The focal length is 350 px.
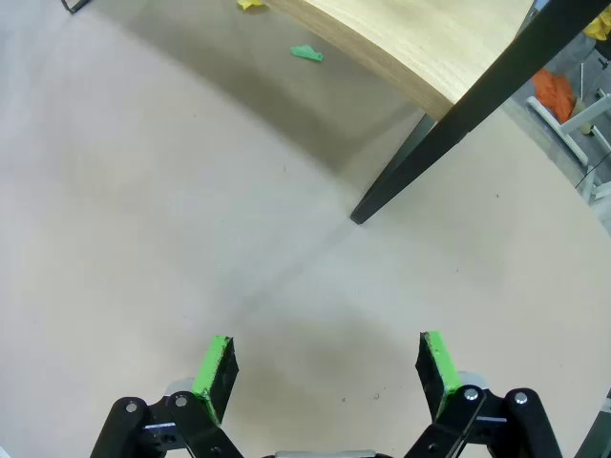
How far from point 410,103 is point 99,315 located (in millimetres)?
323

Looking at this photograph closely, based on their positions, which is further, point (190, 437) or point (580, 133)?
point (580, 133)

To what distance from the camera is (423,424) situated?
246 millimetres

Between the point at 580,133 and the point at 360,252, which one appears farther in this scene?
the point at 580,133

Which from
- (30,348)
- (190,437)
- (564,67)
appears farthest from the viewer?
(564,67)

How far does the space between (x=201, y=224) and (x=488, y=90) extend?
215mm

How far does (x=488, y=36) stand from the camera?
0.118 metres

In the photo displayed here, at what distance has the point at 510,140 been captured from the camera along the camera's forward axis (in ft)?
0.982

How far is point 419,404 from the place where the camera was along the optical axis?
0.248 metres

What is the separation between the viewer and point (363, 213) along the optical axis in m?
0.244

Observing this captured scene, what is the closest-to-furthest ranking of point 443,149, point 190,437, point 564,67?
point 190,437, point 443,149, point 564,67

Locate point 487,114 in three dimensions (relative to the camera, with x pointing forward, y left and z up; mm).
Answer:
(99, -61, 41)

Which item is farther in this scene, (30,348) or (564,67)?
(564,67)

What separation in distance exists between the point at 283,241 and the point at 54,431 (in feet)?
0.878

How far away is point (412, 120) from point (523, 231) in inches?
5.91

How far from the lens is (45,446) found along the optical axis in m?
0.203

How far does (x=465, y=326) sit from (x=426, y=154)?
0.616 ft

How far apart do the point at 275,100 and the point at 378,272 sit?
166 millimetres

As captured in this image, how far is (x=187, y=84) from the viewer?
271 millimetres

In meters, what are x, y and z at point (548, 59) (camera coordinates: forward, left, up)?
(0.066, -0.064, 0.047)

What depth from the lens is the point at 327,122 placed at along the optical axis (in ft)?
0.912

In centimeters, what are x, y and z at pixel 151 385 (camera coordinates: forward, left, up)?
(22.9, 11.8, -11.3)

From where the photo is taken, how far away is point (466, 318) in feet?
0.866
